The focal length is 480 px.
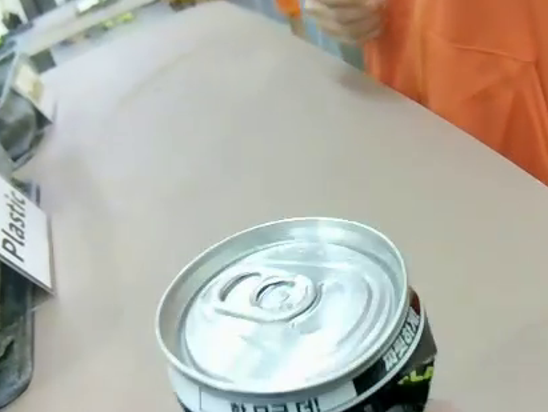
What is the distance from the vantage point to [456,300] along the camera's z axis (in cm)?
24.0

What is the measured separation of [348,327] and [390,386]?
14mm

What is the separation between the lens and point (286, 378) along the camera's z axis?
8.3cm

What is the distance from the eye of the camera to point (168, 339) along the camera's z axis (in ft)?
0.310

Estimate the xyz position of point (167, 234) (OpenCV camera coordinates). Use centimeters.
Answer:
(-7.8, 2.0, 34.7)

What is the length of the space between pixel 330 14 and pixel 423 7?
0.084 meters

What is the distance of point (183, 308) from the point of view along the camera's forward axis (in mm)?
102

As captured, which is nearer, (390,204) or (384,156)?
(390,204)

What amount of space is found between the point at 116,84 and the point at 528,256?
1.894 ft

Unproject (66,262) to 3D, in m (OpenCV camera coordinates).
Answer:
(-0.164, 0.041, 0.356)

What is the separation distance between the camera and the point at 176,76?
600 millimetres

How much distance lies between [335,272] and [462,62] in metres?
0.316

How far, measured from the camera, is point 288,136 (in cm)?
40.8

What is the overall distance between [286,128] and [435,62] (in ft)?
0.462

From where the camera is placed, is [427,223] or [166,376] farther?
[427,223]

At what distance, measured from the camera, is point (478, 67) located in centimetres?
34.8

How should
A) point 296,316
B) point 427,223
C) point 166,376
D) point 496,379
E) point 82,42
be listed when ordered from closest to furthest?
point 296,316
point 496,379
point 166,376
point 427,223
point 82,42

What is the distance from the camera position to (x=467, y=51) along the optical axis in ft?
1.140

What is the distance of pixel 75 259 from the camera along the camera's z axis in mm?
356

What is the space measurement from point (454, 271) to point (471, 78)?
18.1 centimetres

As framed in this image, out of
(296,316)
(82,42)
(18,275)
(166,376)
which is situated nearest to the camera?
(296,316)

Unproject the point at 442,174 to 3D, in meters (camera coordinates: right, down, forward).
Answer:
(0.117, -0.024, 0.324)

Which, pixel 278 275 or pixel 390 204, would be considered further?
pixel 390 204
